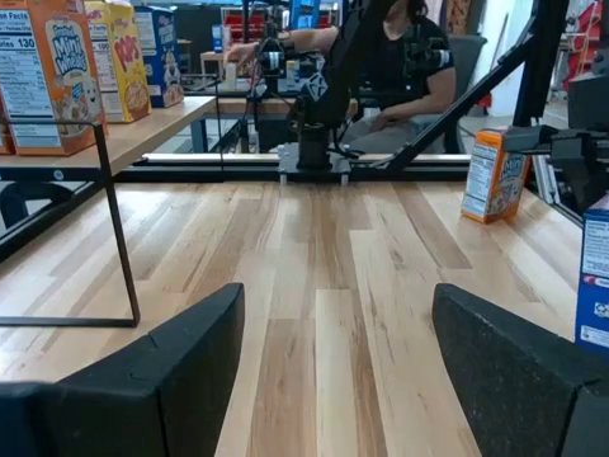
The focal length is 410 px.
the cereal box seen at (34, 29) horizontal offset from tool tip ... 20.5 cm left
gripper line to the cereal box seen at (34, 29), vertical (wrist cam) ... 9.2 cm up
